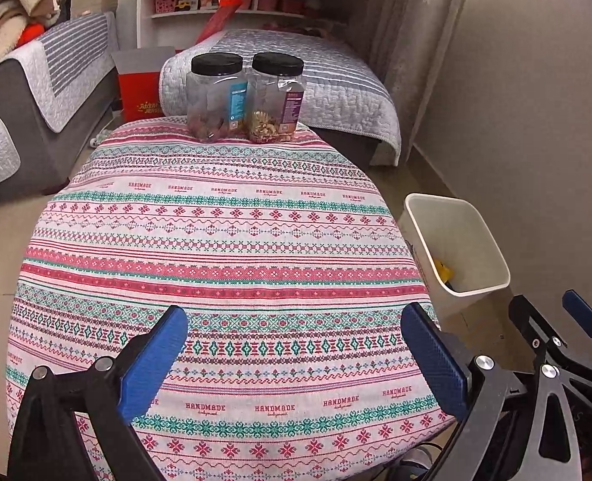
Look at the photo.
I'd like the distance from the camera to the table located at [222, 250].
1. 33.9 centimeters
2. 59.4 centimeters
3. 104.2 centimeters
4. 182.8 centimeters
1
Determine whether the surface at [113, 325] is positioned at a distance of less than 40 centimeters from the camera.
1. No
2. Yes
2
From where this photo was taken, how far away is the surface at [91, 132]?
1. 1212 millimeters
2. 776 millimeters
2
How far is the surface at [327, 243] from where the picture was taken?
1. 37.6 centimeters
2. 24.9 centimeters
1
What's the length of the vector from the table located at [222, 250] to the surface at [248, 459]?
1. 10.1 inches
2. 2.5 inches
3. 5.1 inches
1
